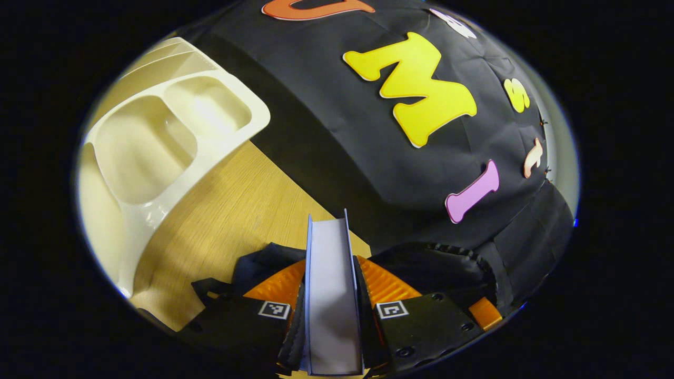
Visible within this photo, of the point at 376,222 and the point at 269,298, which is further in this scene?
the point at 376,222

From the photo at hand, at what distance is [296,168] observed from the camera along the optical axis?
17.20 inches

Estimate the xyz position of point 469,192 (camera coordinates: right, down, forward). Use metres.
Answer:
(0.474, 0.005, 0.450)

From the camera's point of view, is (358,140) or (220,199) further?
(358,140)

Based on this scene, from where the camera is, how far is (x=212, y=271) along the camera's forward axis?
0.157 metres

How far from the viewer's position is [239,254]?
0.701 ft

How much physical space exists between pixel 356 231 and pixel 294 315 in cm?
55.2

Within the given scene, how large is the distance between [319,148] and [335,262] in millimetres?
338

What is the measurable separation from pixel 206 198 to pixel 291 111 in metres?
0.275

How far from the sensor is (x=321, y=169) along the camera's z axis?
439 millimetres

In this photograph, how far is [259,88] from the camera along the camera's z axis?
286mm

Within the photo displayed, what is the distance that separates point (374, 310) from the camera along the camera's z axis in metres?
0.063

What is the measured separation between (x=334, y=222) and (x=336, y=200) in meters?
0.361

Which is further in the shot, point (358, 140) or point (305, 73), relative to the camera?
point (358, 140)

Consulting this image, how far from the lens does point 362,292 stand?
0.088 metres

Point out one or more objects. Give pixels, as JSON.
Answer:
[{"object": "schoolbag", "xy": [437, 263]}]

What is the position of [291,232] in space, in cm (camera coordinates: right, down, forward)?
(-9.7, 10.3, 34.8)

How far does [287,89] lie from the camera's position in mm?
298
